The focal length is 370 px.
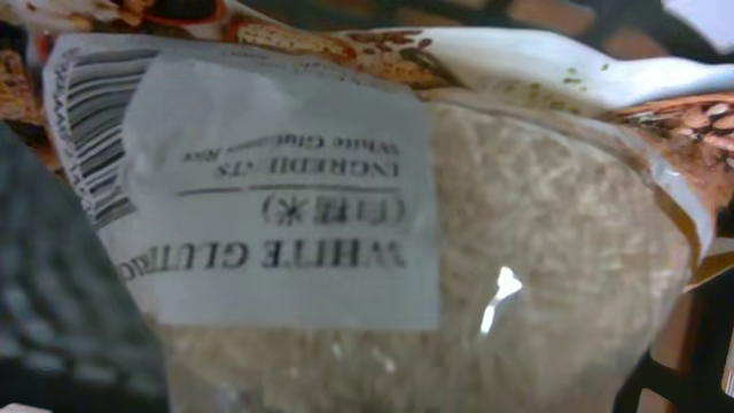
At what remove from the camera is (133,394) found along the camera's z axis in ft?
0.819

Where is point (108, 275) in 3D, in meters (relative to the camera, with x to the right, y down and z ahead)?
(-0.174, 0.048, 0.251)

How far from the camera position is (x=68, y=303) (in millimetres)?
250

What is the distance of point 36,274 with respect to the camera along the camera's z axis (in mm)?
250

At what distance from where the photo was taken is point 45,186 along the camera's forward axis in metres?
0.251

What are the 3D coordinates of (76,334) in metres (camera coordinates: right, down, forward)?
(-0.195, 0.088, 0.250)

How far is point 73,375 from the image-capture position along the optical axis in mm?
249

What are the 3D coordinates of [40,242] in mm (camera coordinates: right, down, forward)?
(-219, 25, 250)

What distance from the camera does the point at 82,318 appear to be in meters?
0.250

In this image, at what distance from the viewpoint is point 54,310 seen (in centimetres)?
25.0

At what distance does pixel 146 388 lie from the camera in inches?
9.87

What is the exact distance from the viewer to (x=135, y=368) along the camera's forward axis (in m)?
0.250
